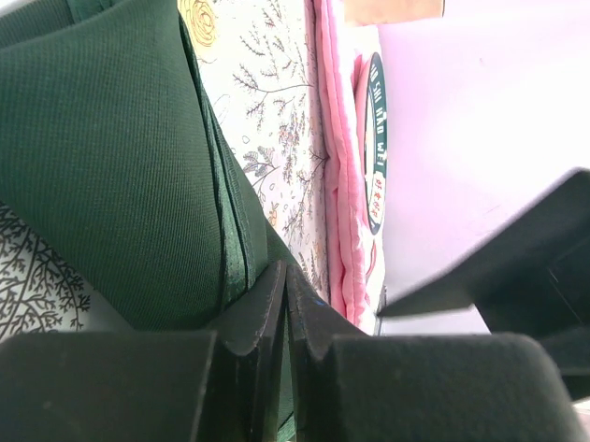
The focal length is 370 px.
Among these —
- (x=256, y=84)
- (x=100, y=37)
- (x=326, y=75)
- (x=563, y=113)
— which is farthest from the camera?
(x=563, y=113)

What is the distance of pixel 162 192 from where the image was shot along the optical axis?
0.09 metres

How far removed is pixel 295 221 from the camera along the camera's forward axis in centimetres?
23.3

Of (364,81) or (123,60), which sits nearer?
(123,60)

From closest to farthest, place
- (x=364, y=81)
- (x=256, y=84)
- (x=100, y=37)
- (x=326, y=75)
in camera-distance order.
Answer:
(x=100, y=37)
(x=256, y=84)
(x=326, y=75)
(x=364, y=81)

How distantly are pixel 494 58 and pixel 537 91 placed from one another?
0.08 meters

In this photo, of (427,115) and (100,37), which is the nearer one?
(100,37)

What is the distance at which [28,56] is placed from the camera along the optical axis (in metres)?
0.07

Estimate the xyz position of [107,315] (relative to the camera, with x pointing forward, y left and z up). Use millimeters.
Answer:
(93, 49, -24)

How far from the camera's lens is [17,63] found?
65mm

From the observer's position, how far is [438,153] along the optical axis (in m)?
0.62

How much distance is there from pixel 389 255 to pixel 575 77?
16.28 inches

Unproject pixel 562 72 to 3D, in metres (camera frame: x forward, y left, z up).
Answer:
(0.521, -0.377, 0.209)

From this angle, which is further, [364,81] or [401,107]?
[401,107]

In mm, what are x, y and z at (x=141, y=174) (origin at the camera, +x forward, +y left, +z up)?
(82, 35, 11)

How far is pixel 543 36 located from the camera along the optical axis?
0.51m

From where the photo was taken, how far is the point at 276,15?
195 mm

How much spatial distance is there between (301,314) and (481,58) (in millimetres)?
587

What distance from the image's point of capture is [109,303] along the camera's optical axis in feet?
0.31

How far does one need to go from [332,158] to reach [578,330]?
0.18 meters

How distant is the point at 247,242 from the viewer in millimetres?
115

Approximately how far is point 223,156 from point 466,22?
1.836 ft

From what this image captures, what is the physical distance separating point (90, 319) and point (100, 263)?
1.7 centimetres
